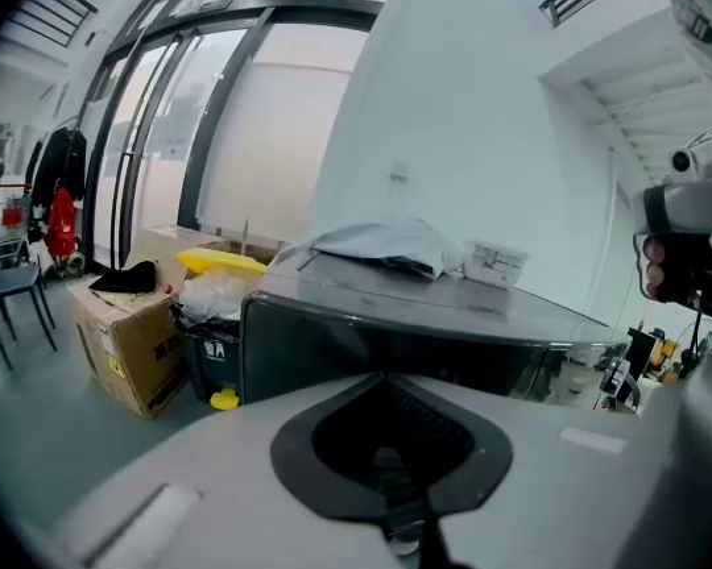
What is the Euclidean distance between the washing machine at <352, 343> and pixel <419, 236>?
Best guess: 22.6 cm.
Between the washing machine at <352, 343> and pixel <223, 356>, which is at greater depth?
I'd go with pixel <223, 356>.
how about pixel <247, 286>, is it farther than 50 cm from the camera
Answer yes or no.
yes
